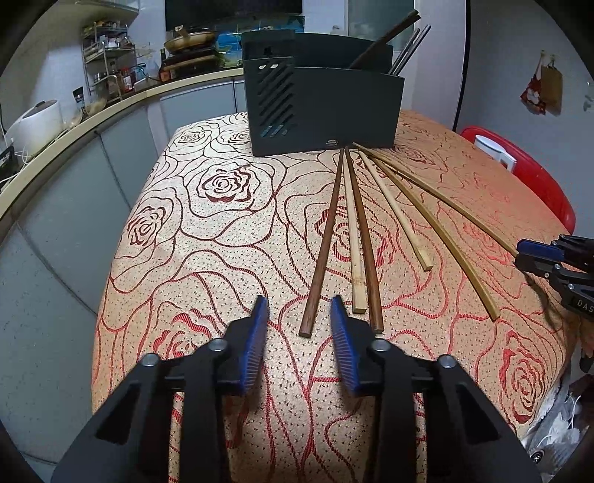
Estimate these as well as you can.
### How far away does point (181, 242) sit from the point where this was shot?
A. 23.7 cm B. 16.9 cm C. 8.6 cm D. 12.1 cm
B.

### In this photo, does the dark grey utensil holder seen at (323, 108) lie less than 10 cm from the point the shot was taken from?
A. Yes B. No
B.

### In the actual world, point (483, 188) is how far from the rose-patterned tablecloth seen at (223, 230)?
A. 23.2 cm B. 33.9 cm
B.

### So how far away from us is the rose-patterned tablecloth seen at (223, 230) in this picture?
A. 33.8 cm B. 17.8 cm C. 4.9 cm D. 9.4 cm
B.

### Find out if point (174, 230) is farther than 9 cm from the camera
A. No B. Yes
B.

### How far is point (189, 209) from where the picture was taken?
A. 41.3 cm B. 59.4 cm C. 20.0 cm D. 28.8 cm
C.

